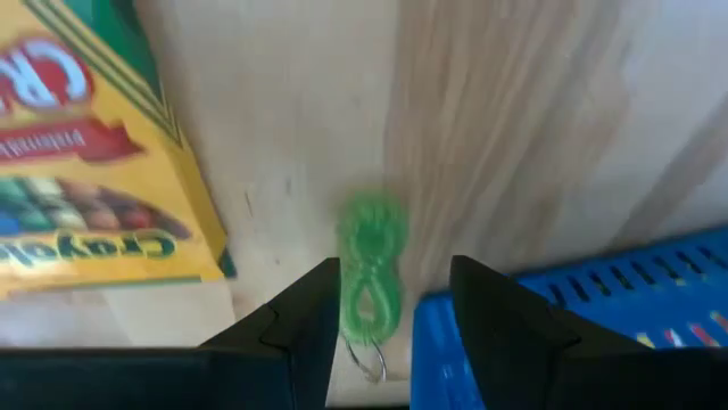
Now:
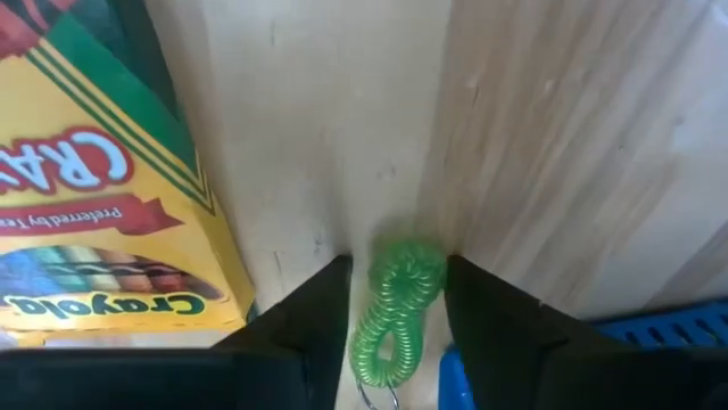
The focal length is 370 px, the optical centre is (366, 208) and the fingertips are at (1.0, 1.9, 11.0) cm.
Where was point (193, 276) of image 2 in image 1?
[162, 211]
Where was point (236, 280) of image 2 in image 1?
[207, 220]
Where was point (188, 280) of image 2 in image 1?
[156, 217]
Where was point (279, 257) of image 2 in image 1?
[250, 200]
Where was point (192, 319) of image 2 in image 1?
[164, 264]
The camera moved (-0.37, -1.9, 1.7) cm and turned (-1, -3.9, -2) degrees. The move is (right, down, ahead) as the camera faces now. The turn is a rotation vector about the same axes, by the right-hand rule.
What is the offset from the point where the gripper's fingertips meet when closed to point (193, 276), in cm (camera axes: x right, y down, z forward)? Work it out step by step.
In image 1: (162, 211)
Lens distortion: small
Without the rotation = (162, 211) rotated by (1, 3.9, 2) degrees = (194, 198)
Shift in y = 198 − 276 = -78 px
Pixels from centre = 198 − 208 = -10 px
Depth = (focal length × move down − pixels from centre × move ahead) ÷ shift = (370 × (-1.9) − (-10) × 1.7) ÷ (-78) = (-703 − (-17)) ÷ (-78) = -686 ÷ (-78) = 8.8 cm
Right of the camera = (x − centre x) × depth ÷ focal length = (193 − 366) × 8.8 ÷ 370 = -4.1 cm
Down from the camera = (y − centre y) × depth ÷ focal length = (276 − 208) × 8.8 ÷ 370 = 1.6 cm
Offset = (right, down, depth) − fingertips = (-4.1, 1.6, 8.8) − (1.0, 1.9, 11.0) = (-5.1, -0.3, -2.2) cm
Between the fingers? no
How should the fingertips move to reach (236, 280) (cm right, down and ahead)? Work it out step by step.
In image 1: (207, 220)
Lens distortion: small
Without the rotation = (207, 220) rotated by (1, 3.9, 2) degrees = (236, 208)
Shift in y = 208 − 280 = -72 px
Pixels from centre = 208 − 208 = 0 px
Depth = (focal length × move down − pixels from centre × move ahead) ÷ shift = (370 × (-1.9) − 0 × 1.7) ÷ (-72) = (-703 − 0) ÷ (-72) = -703 ÷ (-72) = 9.8 cm
Right of the camera = (x − centre x) × depth ÷ focal length = (236 − 366) × 9.8 ÷ 370 = -3.4 cm
Down from the camera = (y − centre y) × depth ÷ focal length = (280 − 208) × 9.8 ÷ 370 = 1.9 cm
Offset = (right, down, depth) − fingertips = (-3.4, 1.9, 9.8) − (1.0, 1.9, 11.0) = (-4.4, 0.0, -1.2) cm
Between the fingers? maybe
